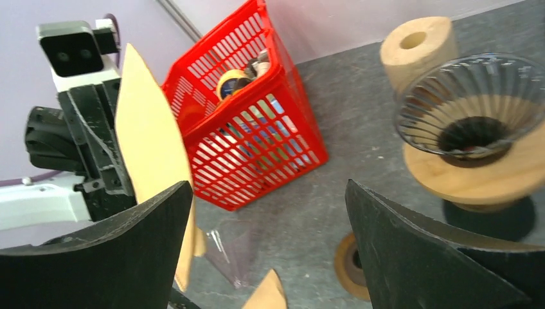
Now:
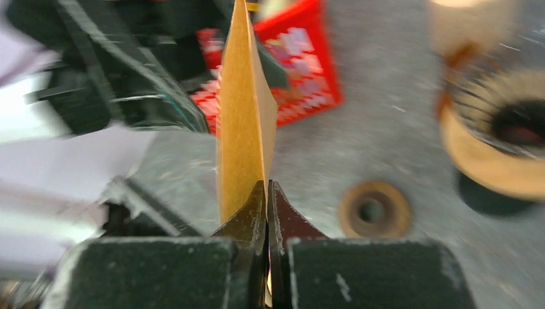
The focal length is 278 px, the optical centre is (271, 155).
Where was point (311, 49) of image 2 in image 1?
[286, 112]
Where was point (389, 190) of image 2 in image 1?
hidden
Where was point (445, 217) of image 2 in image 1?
hidden
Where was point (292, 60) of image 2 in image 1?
[273, 124]
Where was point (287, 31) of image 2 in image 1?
[262, 100]
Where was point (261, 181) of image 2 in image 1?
moved
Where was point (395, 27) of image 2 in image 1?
[366, 91]
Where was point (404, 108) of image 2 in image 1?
[384, 155]
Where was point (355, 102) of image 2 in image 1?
[339, 157]
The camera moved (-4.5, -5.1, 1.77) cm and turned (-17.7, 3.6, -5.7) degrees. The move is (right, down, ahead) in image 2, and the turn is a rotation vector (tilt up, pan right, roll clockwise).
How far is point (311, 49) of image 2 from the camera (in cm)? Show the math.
Match in image 1: (286, 112)
Lens distortion: small
Corrected for the turn = (286, 112) rotated by (17.7, -3.6, 5.7) degrees = (278, 18)
Shift in x = 278 − 311 = -33 px
Pixels from centre = 278 − 271 = 7 px
Depth = (focal length × move right − pixels from centre × move ahead) ÷ shift = (278 × (-4.5) − 7 × 1.77) ÷ (-33) = (-1251 − 12.39) ÷ (-33) = -1263.39 ÷ (-33) = 38.3 cm
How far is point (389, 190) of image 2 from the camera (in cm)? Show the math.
Match in image 1: hidden, so can't triangulate
Depth by eye ≈ 39.4 cm
